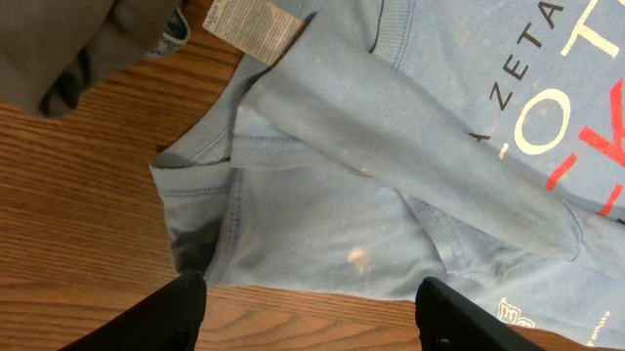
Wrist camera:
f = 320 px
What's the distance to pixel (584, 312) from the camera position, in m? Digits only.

0.232

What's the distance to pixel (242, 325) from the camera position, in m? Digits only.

0.217

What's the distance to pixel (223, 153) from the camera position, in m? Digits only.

0.174

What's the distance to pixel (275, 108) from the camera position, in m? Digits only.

0.159

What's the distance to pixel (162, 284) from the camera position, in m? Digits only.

0.198

